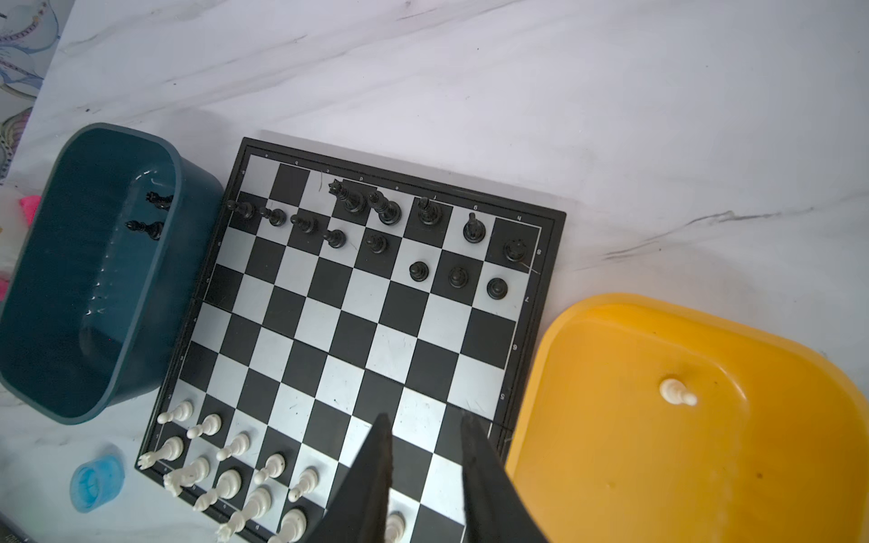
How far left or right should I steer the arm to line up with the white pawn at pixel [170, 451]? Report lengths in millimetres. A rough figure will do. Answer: 223 mm left.
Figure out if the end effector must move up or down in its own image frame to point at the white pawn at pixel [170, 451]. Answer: Down.
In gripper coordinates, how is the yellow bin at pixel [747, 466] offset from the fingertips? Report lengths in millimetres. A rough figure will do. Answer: 216 mm right, 119 mm down, 57 mm forward.
